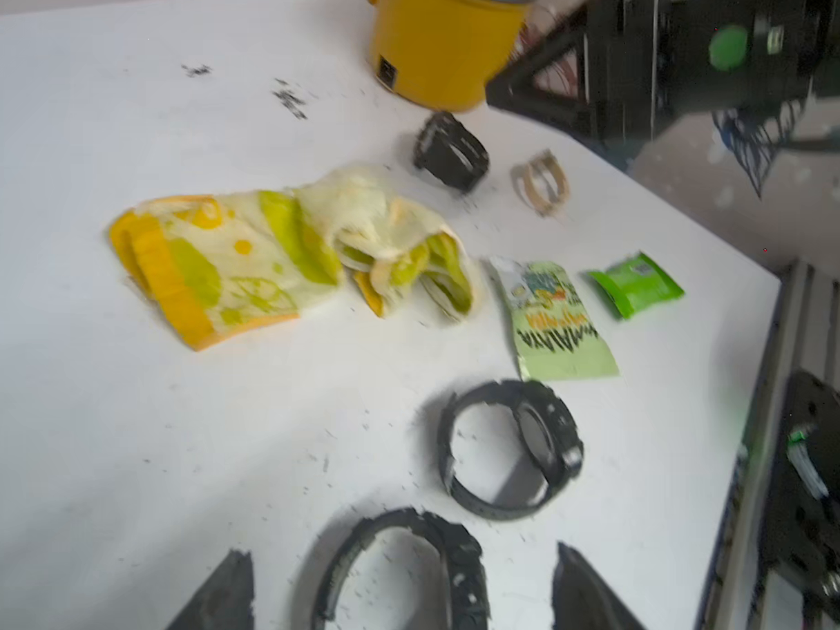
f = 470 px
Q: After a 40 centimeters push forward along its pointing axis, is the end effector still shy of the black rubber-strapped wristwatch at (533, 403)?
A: nope
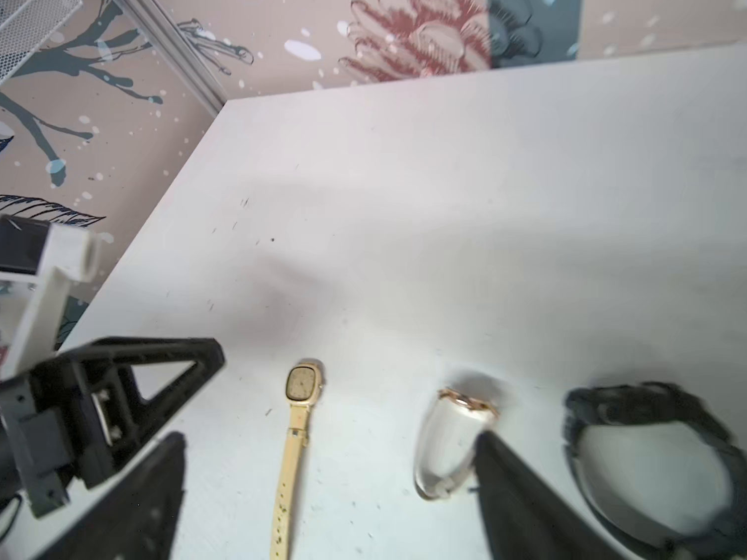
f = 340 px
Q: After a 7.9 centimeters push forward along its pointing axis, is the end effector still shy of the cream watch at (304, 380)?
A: yep
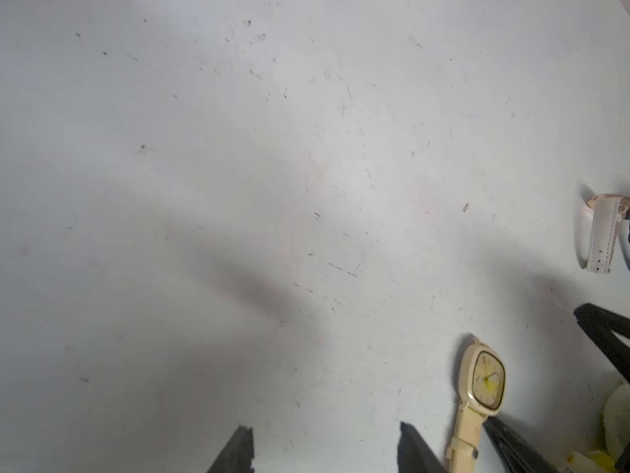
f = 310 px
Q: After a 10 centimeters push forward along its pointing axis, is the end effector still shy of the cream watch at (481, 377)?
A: nope
